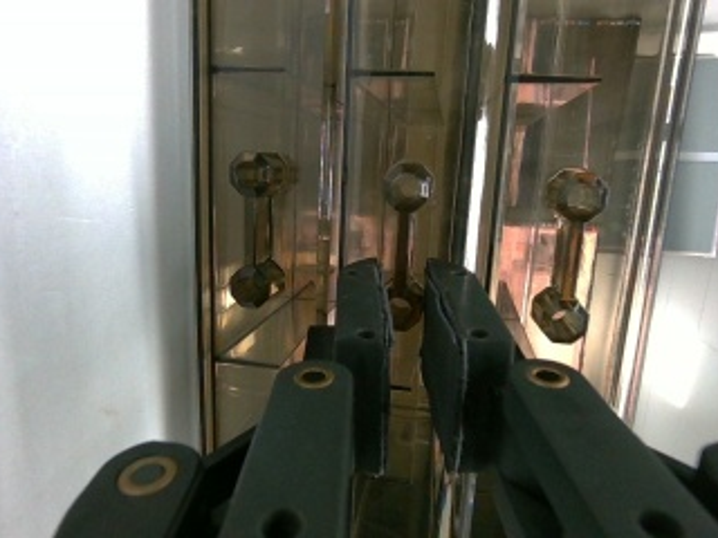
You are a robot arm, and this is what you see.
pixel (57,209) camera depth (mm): 78
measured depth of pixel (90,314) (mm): 87
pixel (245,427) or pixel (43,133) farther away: pixel (245,427)
